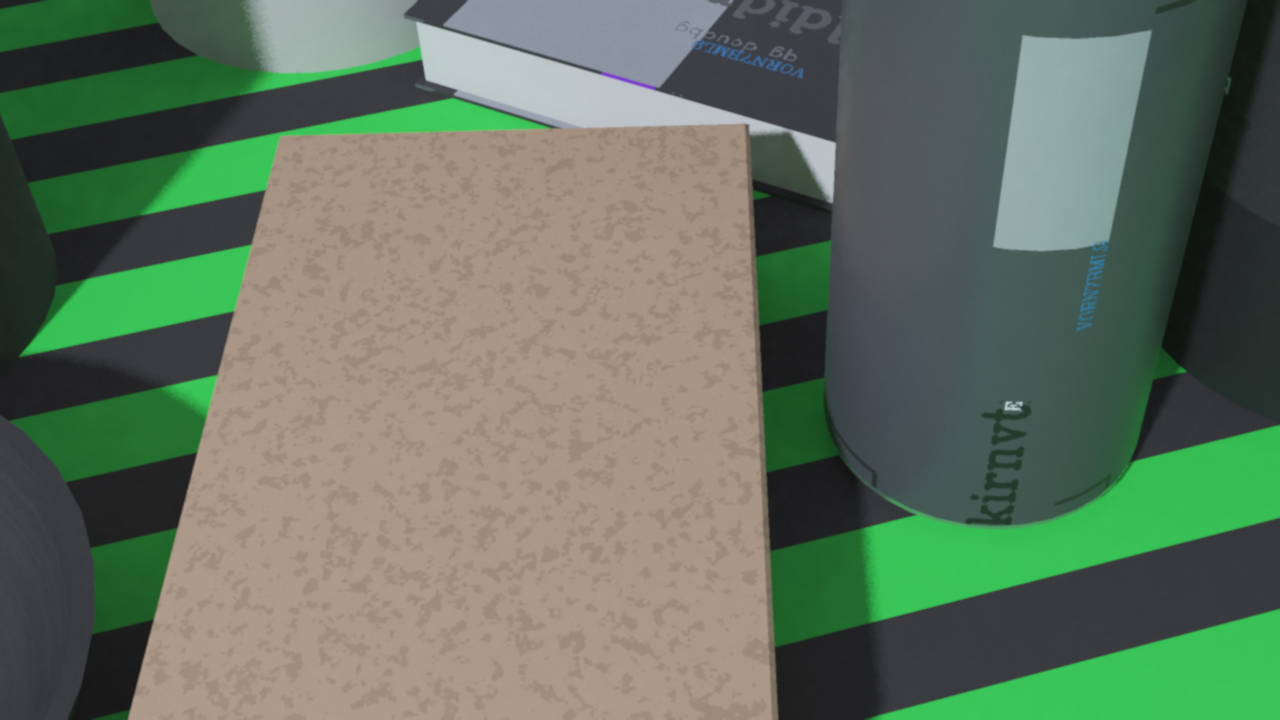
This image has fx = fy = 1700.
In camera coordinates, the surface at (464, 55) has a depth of 14 inches.
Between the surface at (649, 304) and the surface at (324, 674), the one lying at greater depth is the surface at (649, 304).
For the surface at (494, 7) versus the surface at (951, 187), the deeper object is the surface at (494, 7).
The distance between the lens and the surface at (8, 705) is 10 inches.
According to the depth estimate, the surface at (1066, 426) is 10 inches from the camera.
